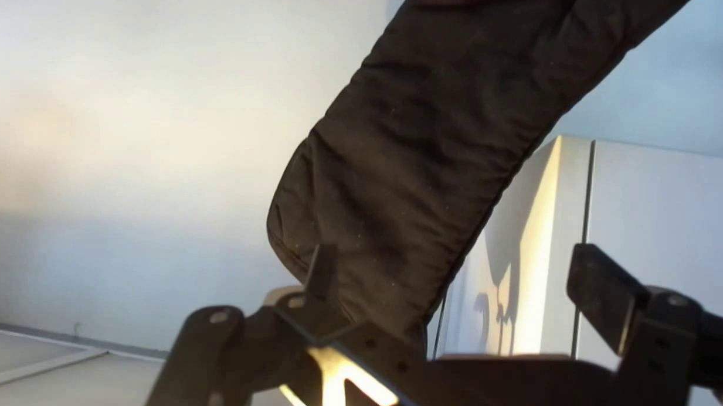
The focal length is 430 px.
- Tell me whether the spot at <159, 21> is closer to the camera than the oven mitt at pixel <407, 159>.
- no
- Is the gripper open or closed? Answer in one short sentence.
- The gripper is open.
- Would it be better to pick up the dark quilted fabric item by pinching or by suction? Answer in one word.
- Pinching
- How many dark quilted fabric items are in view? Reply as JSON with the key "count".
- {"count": 1}
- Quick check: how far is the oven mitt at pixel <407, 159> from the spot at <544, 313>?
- about 5 inches
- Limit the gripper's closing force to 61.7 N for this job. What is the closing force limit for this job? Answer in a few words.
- 61.7 N
